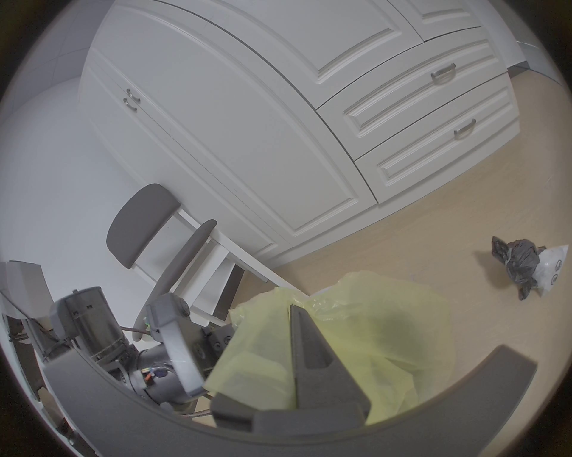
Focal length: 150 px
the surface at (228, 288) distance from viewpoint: 97.6 cm
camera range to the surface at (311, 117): 36.0 cm
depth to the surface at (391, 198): 47.2 cm
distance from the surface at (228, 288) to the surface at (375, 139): 111.0 cm
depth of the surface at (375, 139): 36.0 cm
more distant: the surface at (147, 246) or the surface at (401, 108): The surface at (147, 246)
